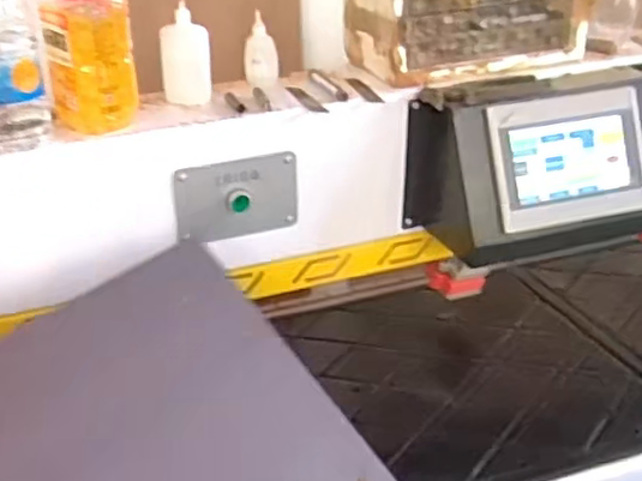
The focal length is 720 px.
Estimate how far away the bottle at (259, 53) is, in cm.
91.0
